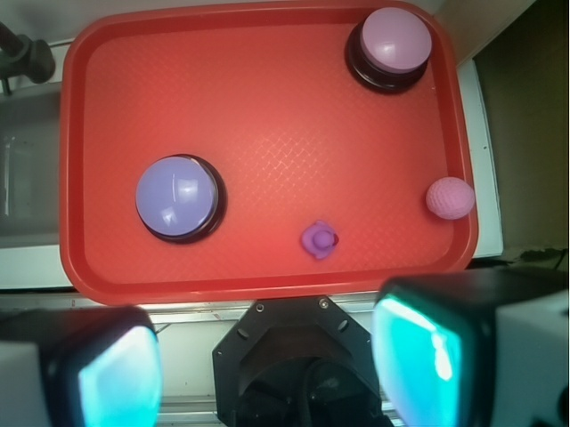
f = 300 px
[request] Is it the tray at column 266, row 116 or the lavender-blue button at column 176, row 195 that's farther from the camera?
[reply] the tray
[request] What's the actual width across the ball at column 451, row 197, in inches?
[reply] 1.7 inches
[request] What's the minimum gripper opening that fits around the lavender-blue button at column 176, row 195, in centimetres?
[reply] 7.0 centimetres
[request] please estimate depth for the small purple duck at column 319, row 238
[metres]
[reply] 0.264 metres
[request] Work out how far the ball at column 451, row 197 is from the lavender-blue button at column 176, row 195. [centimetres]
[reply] 24.1 centimetres
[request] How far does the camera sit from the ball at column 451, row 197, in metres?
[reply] 0.256 metres
